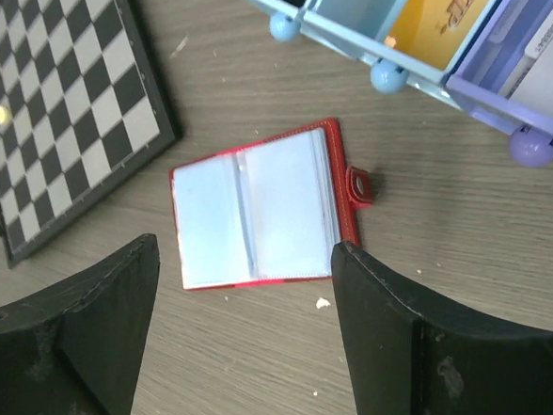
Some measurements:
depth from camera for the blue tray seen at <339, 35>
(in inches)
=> ~7.3 in
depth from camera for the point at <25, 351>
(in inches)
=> ~2.4 in
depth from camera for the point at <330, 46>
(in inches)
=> ~10.6 in
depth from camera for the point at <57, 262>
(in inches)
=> ~17.8 in
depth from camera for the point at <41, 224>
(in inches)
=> ~16.9 in
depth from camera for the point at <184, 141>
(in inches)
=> ~13.4 in
